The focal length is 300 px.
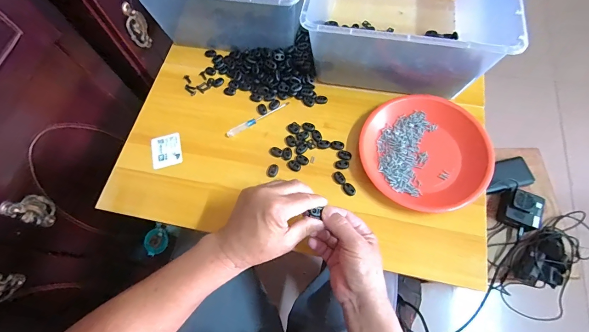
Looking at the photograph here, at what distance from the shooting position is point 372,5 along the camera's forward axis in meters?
0.624

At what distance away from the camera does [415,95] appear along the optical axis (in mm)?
513

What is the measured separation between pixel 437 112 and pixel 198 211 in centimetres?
41.8

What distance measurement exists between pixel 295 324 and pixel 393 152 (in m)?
0.330

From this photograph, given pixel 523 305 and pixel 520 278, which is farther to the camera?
pixel 523 305

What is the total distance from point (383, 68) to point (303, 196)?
271 millimetres

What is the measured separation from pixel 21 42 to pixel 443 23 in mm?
680

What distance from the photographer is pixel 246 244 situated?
34.5 centimetres

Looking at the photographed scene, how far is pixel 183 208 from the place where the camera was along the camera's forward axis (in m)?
0.475

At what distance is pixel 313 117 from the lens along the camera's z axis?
528mm

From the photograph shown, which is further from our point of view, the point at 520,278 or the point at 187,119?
the point at 520,278

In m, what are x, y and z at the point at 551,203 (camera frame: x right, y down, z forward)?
(0.609, 0.090, 0.720)

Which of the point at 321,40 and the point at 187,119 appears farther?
the point at 187,119

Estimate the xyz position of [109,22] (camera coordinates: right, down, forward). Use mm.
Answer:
(-302, -233, 495)

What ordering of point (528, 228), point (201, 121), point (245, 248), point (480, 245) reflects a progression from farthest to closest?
point (528, 228), point (201, 121), point (480, 245), point (245, 248)

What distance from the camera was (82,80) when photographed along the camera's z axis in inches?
21.33

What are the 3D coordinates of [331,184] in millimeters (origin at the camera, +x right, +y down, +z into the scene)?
(58, 29, 480)

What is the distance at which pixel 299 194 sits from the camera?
36.7cm

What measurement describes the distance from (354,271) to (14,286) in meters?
0.495

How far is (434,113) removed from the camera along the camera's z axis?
19.83 inches

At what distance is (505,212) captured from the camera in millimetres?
699

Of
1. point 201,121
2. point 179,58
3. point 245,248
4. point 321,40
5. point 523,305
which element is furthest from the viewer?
point 523,305

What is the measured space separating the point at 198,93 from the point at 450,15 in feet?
1.695
